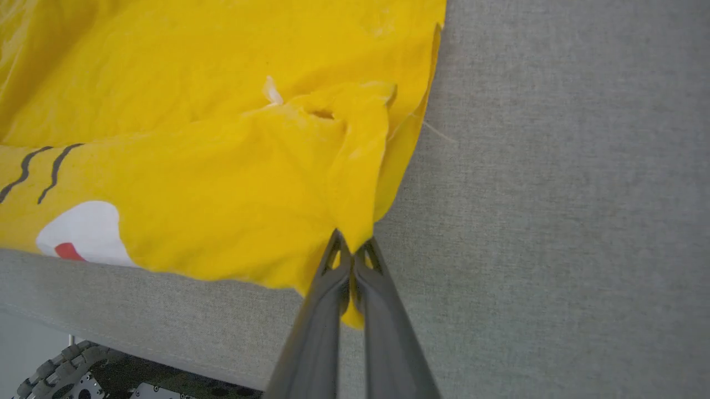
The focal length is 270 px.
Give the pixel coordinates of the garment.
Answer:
[194,138]

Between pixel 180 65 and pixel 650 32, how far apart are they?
27.6 centimetres

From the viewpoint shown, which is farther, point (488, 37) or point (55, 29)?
point (55, 29)

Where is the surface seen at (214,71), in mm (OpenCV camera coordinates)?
(-87, -79, 170)

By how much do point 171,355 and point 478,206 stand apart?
0.20m

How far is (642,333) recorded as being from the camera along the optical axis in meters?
0.11

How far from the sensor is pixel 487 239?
0.13 metres

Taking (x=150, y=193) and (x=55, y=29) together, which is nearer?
(x=150, y=193)

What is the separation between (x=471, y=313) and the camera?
12.7 cm

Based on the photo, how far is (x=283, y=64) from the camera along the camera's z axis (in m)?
0.16

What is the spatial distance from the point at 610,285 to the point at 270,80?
201 mm

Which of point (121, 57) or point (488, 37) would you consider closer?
point (488, 37)

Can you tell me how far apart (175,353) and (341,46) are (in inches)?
8.24

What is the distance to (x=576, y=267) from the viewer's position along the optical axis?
12.2 centimetres

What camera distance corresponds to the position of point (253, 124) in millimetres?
137

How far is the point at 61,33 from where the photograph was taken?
193 millimetres

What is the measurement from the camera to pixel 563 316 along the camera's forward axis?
0.12 m

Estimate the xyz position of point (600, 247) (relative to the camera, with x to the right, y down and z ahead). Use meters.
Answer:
(0.113, 0.023, 0.121)
